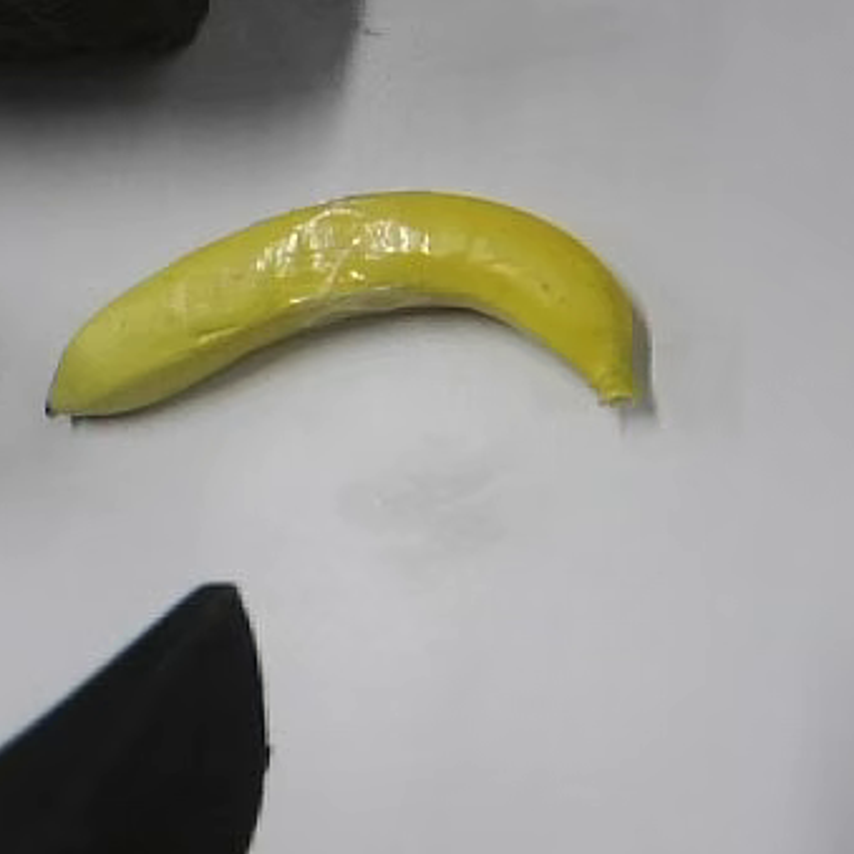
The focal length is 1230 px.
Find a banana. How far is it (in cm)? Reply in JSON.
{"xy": [353, 255], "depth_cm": 36.7}
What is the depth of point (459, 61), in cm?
40.8
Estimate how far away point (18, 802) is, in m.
0.082
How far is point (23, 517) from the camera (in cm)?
39.7
